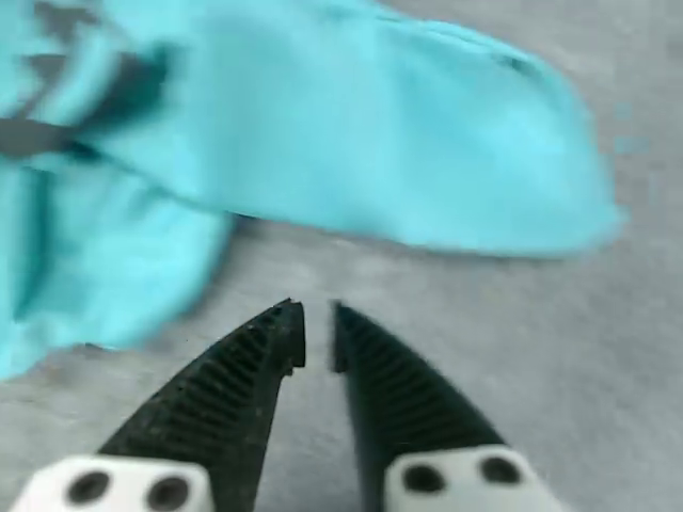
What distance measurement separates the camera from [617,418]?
0.243 m

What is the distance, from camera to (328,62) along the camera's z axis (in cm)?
18.0

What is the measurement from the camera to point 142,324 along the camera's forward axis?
20.0 cm

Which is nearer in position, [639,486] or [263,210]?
[263,210]

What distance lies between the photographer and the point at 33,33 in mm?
170

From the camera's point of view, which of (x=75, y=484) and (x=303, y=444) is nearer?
(x=75, y=484)

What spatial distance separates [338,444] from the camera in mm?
231

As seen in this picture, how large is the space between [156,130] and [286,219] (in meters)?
0.058

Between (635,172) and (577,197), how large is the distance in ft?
0.089

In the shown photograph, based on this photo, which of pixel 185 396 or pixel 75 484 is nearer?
pixel 75 484

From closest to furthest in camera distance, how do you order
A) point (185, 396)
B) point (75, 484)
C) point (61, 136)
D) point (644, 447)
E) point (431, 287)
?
point (75, 484), point (185, 396), point (61, 136), point (431, 287), point (644, 447)

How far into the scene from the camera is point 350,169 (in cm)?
19.2

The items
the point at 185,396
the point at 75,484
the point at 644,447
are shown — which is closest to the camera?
the point at 75,484

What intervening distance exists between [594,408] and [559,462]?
34 millimetres

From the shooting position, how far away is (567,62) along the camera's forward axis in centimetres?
18.7

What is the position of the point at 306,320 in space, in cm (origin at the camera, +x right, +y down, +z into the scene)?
(-1.3, 3.1, 21.0)

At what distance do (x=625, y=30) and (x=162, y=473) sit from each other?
0.697 ft

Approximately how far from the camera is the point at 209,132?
18.3 cm

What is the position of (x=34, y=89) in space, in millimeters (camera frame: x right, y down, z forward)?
(-107, -57, 174)

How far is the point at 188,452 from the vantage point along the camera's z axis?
0.266 feet

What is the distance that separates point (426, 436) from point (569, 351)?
0.172m

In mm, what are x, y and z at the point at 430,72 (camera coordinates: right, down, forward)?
(36, -67, 184)

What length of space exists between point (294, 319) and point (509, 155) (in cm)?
12.1
